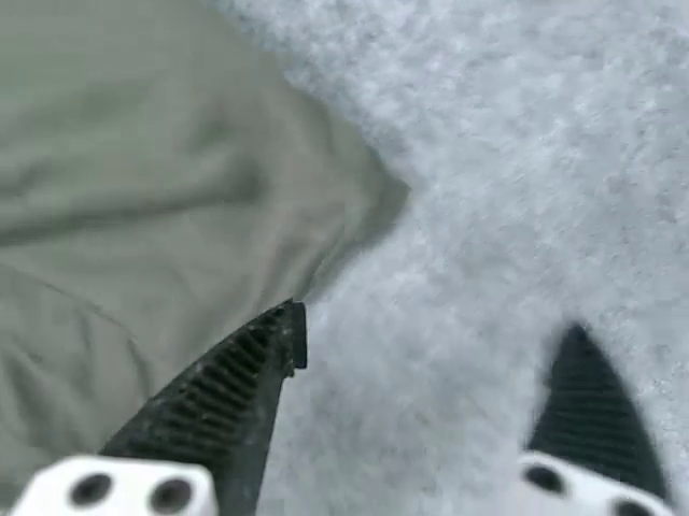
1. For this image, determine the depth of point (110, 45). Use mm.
roughly 159 millimeters
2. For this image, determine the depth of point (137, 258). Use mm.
roughly 188 millimeters
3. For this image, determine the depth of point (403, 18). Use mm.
roughly 162 millimeters
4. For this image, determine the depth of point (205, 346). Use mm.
roughly 206 millimeters
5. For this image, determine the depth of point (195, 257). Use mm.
roughly 189 millimeters
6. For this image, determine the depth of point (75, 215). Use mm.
roughly 179 millimeters
